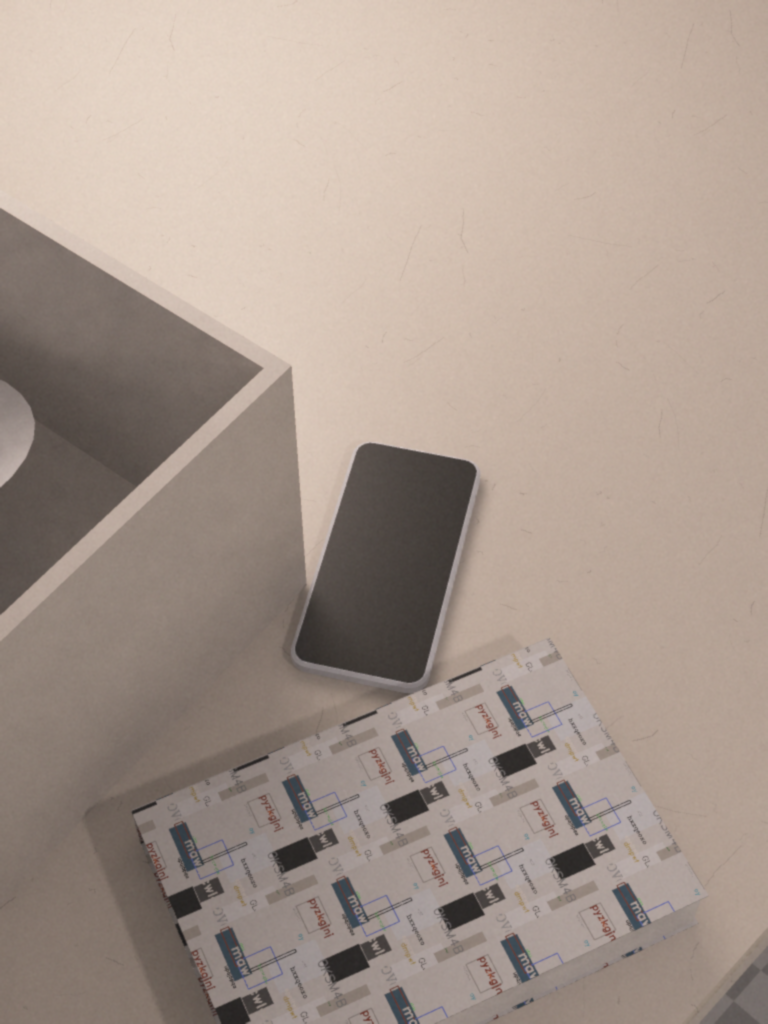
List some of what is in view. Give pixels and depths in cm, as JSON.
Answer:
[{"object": "phone", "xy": [387, 568], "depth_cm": 87.0}]

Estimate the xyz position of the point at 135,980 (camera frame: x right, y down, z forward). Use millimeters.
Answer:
(-108, 204, 754)

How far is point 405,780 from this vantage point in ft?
2.543

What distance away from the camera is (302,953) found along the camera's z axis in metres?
0.728

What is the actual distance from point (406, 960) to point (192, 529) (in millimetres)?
203

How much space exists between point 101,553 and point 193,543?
2.69 inches

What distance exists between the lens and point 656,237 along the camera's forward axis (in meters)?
1.016

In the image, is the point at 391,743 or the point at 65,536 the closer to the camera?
the point at 391,743

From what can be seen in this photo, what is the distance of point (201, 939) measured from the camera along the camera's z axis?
73.2 centimetres

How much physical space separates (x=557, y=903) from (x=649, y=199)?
1.537 feet

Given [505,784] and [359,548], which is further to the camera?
[359,548]

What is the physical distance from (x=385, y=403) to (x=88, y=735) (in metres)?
0.275

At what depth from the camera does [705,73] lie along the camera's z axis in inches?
43.36

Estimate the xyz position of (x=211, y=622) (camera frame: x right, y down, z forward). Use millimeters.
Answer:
(-80, 51, 803)

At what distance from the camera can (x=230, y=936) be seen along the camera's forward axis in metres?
0.732

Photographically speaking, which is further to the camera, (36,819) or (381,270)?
(381,270)

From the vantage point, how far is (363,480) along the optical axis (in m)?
0.902

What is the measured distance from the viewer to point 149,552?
0.718 m
